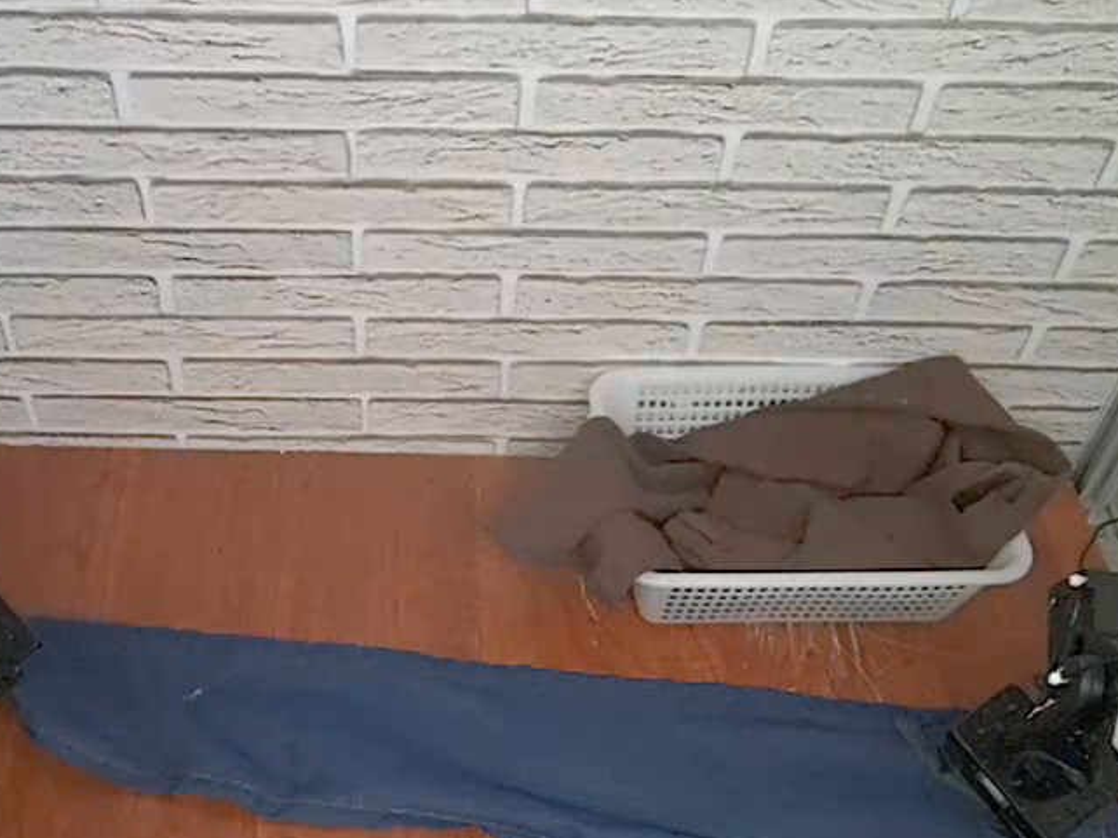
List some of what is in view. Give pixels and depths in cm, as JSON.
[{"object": "brown trousers", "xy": [734, 490], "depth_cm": 117.8}, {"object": "white plastic laundry basket", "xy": [652, 406], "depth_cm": 120.9}]
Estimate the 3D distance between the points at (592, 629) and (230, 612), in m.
0.325
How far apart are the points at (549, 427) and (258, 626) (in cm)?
35.2
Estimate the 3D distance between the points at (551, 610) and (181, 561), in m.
0.343
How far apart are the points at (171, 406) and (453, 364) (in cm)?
27.8
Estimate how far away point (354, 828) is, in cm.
99.4
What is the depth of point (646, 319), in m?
1.164
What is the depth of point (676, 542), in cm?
108.9
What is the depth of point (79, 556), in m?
1.171
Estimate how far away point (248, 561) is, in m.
1.168
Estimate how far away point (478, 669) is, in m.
1.108
